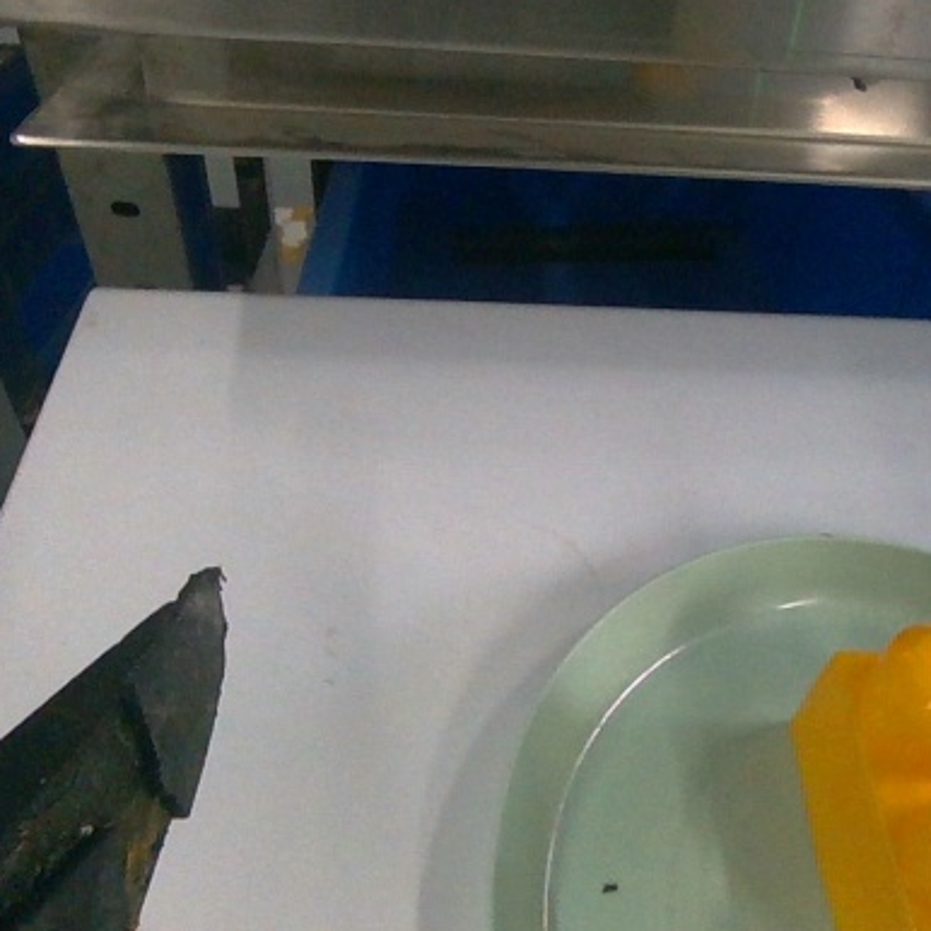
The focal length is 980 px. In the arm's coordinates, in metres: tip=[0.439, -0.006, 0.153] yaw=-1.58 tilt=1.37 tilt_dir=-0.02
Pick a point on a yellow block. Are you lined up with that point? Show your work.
Yellow block: at (929, 809)
Where the gripper would land if lowered vertically: below the image
Error right in the image: about 0.071 m
Error up in the image: about 0.025 m
Image right, in the arm's axes = (cos(yaw), sin(yaw)) = (cos(-1.58), sin(-1.58)) = (-0.009, -1.000)
Image up, in the arm's axes = (-sin(yaw), cos(yaw)) = (1.000, -0.009)
Move = error right * image right + error up * image up = 0.071 * (-0.009, -1.000) + 0.025 * (1.000, -0.009) = (0.024, -0.071) m
New position = tip + move = (0.439, -0.006) + (0.024, -0.071) = (0.463, -0.077) m
Length of the move = sqrt(0.024^2 + (-0.071)^2) = 0.075 m
Lined up (within 0.02 m)? 0.075 >= 0.02, so no
